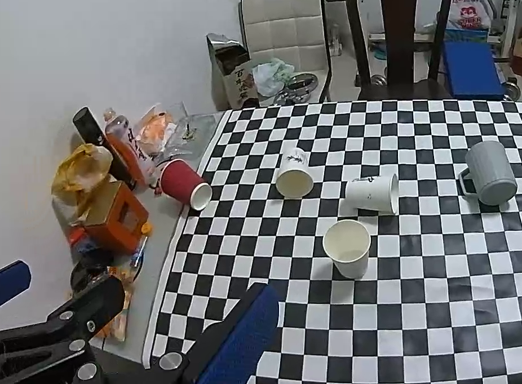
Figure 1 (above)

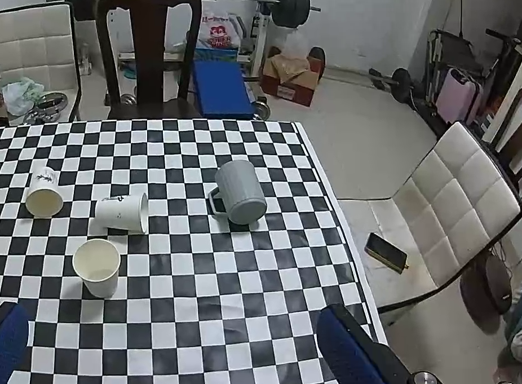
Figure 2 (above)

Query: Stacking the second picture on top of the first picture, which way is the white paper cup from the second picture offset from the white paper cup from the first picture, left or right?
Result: Left.
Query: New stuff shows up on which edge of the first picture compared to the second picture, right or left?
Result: Left.
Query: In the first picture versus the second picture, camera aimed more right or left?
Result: Left.
